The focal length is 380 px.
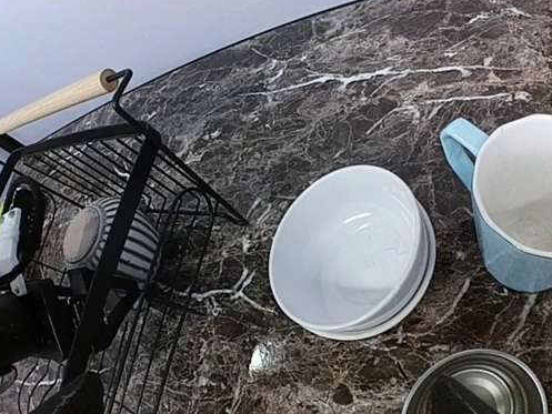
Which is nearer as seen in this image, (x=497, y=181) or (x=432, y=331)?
(x=497, y=181)

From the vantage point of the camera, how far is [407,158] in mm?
326

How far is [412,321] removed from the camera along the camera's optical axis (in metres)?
0.27

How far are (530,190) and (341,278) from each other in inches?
5.85

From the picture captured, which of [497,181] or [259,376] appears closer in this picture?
[497,181]

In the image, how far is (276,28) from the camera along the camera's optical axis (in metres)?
0.52

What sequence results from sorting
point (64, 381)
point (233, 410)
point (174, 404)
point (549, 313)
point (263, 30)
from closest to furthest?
1. point (64, 381)
2. point (549, 313)
3. point (233, 410)
4. point (174, 404)
5. point (263, 30)

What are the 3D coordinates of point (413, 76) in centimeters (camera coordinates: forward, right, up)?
(36.1, 14.2, 13.5)

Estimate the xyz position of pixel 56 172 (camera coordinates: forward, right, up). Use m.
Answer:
(0.648, -0.422, 0.067)

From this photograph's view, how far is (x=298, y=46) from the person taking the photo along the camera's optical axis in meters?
0.46

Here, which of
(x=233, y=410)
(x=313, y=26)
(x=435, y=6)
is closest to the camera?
(x=233, y=410)

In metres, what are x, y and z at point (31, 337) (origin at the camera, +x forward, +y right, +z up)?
(0.237, -0.186, -0.100)

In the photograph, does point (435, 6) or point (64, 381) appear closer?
point (64, 381)

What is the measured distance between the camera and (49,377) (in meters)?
0.42

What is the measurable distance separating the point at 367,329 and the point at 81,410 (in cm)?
16.5

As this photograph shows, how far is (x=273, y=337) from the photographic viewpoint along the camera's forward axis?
1.022ft

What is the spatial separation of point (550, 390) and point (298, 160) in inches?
12.02

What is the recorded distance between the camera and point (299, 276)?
26.3 cm

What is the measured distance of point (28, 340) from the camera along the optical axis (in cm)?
23.5

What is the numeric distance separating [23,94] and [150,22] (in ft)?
1.23

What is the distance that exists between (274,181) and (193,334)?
0.567 feet

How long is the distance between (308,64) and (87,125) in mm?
460

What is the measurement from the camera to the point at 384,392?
251 millimetres
